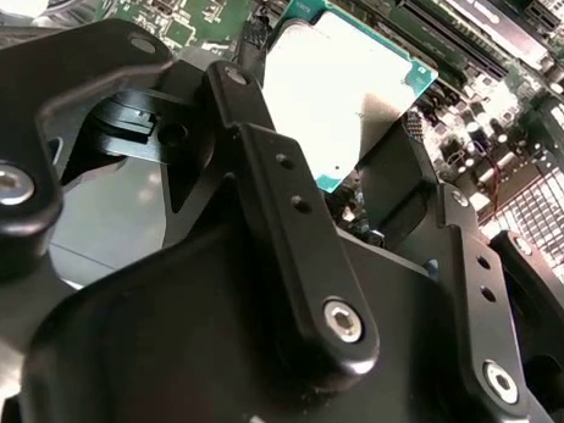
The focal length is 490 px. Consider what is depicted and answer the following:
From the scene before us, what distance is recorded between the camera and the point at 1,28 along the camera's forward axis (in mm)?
322

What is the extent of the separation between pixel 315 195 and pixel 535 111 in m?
0.313

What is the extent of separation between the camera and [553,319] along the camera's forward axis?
0.373 ft

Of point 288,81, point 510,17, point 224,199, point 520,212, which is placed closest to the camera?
point 224,199

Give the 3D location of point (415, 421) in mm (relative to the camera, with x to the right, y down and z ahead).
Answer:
(20, 32, 73)

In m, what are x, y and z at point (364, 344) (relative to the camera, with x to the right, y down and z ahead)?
(0.012, 0.019, 0.069)

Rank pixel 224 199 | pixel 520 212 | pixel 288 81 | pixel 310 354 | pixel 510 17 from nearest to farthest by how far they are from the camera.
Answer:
1. pixel 310 354
2. pixel 224 199
3. pixel 288 81
4. pixel 510 17
5. pixel 520 212

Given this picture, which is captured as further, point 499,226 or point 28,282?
point 499,226

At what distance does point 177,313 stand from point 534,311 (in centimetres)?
9.3

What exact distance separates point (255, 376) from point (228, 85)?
0.071 metres

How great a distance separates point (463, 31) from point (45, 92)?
28.6 cm

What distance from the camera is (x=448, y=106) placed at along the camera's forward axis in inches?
12.97

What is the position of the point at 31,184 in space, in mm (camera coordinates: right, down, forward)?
(-35, -4, 68)

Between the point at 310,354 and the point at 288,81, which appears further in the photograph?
the point at 288,81

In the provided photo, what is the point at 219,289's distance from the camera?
7.5 cm

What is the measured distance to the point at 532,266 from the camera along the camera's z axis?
0.405 feet

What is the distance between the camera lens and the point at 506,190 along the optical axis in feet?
1.169

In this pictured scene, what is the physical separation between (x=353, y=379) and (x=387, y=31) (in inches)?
10.25

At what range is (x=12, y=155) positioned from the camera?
0.069m

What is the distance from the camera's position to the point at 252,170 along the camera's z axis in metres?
0.088

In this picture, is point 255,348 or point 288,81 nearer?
point 255,348

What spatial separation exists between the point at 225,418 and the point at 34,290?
0.033 metres

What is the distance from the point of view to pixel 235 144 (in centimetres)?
9.6
